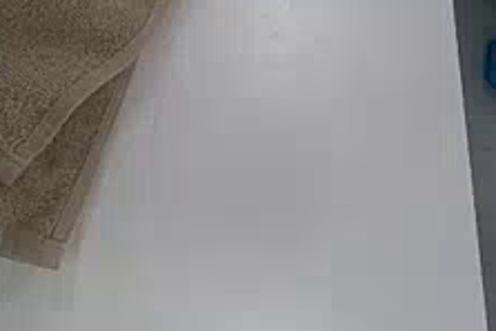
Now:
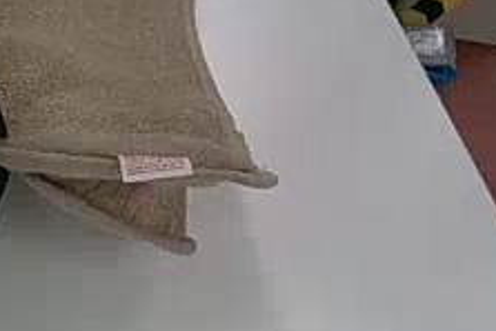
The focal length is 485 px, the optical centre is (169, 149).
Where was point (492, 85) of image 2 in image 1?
out of view
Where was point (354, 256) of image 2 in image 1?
out of view
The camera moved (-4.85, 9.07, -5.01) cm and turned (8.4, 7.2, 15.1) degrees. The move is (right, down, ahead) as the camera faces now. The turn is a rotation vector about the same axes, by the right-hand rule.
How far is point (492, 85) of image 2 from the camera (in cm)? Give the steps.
Same point in image 1: out of view, so can't triangulate
Depth by eye ≈ 231.6 cm
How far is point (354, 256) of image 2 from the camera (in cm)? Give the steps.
Same point in image 1: out of view, so can't triangulate
Depth by eye ≈ 32.1 cm
